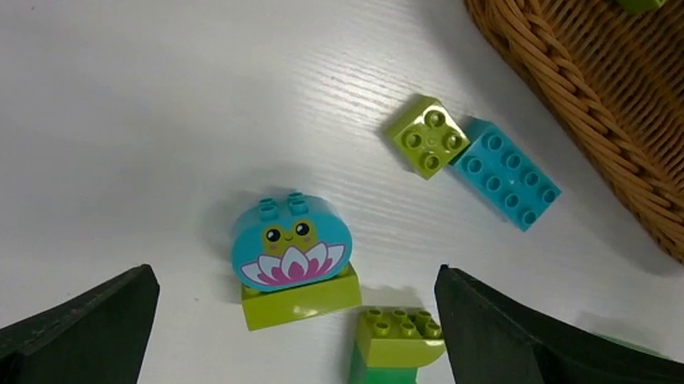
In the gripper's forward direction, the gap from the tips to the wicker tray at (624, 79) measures 15.4 centimeters.
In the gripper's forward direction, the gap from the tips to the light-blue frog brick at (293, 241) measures 7.1 centimeters.
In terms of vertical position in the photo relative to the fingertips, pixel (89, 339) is further down.
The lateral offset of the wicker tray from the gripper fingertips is 18.3 centimeters to the right.
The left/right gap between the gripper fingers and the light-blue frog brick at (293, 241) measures 0.4 centimeters to the left.
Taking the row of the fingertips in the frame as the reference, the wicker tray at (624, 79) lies above it.
